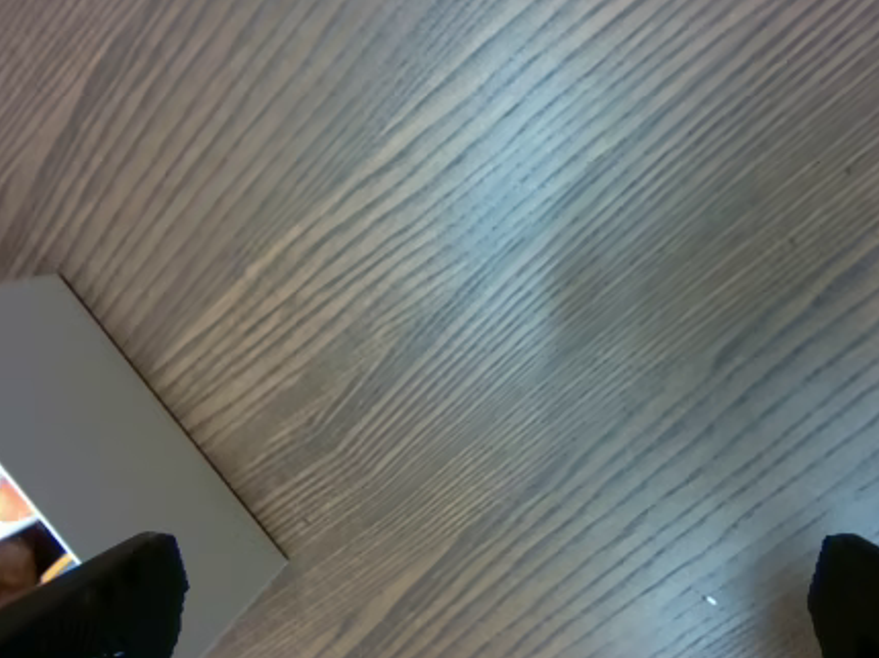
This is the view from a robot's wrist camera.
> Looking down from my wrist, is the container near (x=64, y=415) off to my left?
Yep.
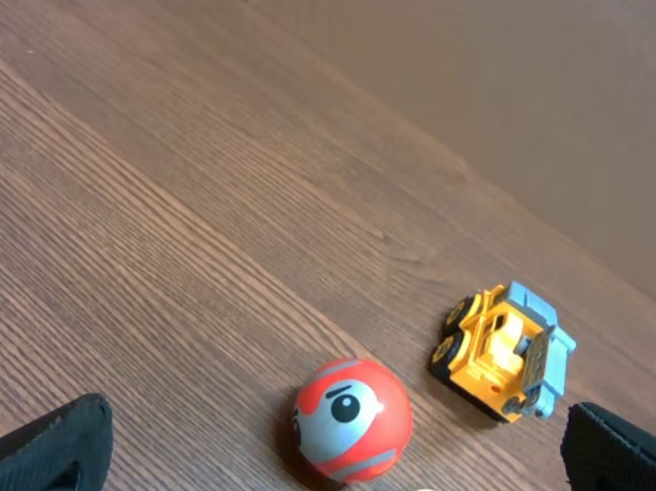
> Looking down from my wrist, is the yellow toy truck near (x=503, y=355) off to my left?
Nope.
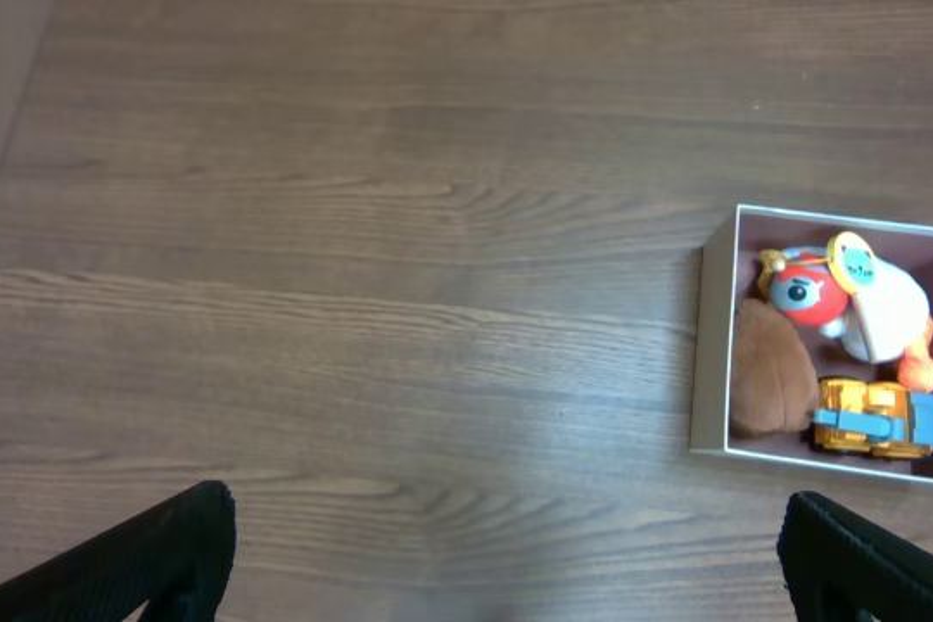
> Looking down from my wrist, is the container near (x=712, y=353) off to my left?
Nope.
